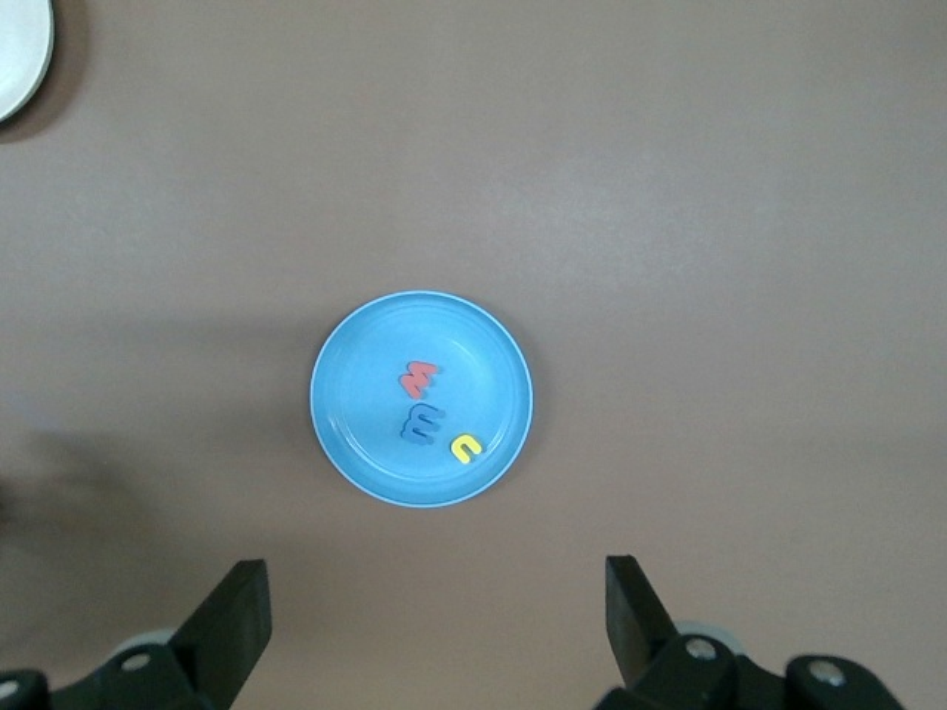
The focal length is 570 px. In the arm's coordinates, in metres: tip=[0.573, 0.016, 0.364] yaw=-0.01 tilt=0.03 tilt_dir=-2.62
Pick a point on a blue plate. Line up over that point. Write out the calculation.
Blue plate: pixel (422, 388)
Spot straight below the gripper: (472, 369)
Error right in the image ≈ -0.047 m
Error up in the image ≈ -0.016 m
Image right, in the arm's axes = (cos(yaw), sin(yaw)) = (cos(-0.01), sin(-0.01)) = (1.000, -0.010)
Image up, in the arm's axes = (-sin(yaw), cos(yaw)) = (0.010, 1.000)
Move = error right · image right + error up · image up = -0.047 · (1.000, -0.010) + (-0.016) · (0.010, 1.000) = (-0.047, -0.016) m
New position = tip + move = (0.573, 0.016) + (-0.047, -0.016) = (0.526, 0.000) m
Length of the move = √((-0.047)² + (-0.016)²) = 0.050 m
Lined up to begin with (within 0.02 m)? 0.050 ≥ 0.02, so no
